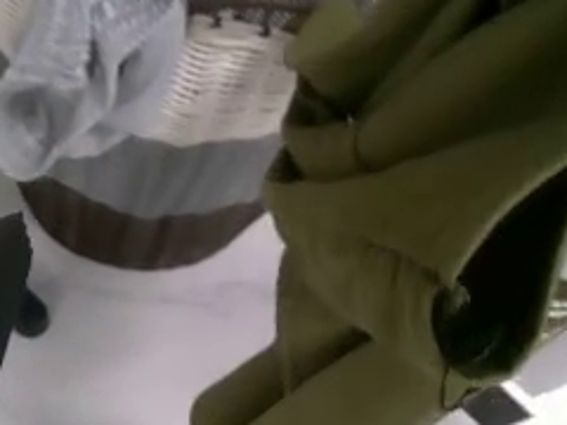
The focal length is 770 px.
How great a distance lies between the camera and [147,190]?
2.503 feet

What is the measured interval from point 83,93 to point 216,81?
116mm

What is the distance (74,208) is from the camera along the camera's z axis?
0.834 metres

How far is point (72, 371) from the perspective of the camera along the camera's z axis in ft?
2.845

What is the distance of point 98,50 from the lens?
51.2cm

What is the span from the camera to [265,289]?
39.41 inches

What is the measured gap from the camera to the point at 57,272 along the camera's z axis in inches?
36.17

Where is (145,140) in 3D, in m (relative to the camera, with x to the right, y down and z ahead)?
(-0.120, -0.062, 0.670)

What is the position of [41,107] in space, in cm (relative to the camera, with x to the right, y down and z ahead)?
(-17.7, -7.7, 56.3)

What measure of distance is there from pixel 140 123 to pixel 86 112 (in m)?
0.070

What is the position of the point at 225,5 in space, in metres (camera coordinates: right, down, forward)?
(-0.040, -0.142, 0.537)

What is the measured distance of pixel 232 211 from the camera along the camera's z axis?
85.5 cm

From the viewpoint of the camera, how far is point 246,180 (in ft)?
2.602

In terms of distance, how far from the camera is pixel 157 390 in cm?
89.1
